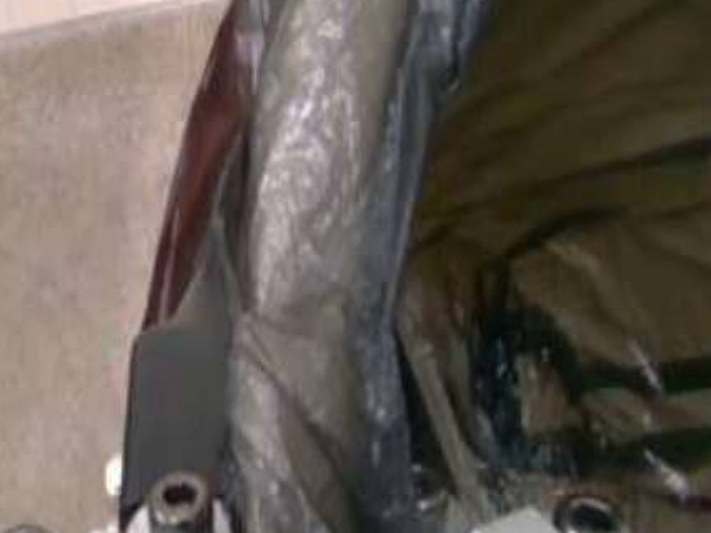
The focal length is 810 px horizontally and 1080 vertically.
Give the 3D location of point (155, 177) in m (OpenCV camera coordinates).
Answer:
(-0.187, -0.062, 0.746)

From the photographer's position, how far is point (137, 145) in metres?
0.761

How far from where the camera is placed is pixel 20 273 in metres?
0.685

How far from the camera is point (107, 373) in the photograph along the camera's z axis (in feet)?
2.062

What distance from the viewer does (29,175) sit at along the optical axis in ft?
2.455

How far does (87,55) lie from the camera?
83.4 centimetres

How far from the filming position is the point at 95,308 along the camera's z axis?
26.06 inches

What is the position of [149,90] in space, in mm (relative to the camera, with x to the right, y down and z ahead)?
(-208, -133, 800)

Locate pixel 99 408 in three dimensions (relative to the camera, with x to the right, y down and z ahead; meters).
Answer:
(-0.200, 0.084, 0.613)

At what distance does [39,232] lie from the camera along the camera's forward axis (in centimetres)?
70.9

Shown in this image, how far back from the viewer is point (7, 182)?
2.441 feet

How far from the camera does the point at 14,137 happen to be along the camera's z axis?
77.4 centimetres
